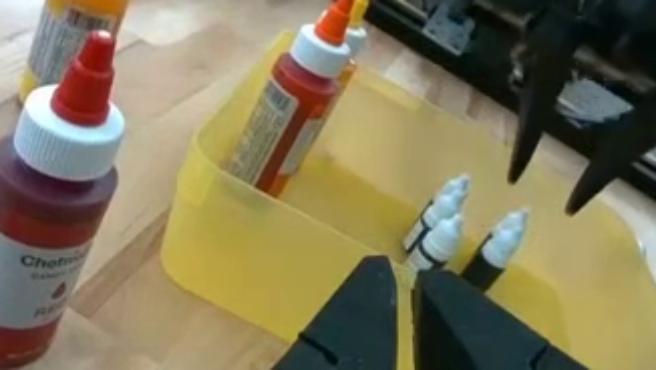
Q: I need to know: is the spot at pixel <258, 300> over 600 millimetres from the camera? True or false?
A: False.
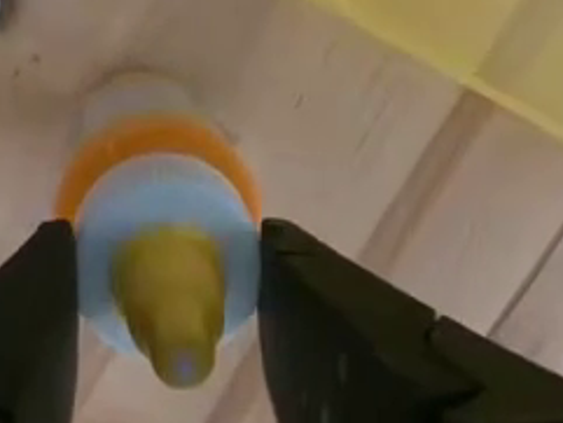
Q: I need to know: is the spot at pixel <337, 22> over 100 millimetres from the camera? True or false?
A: True.
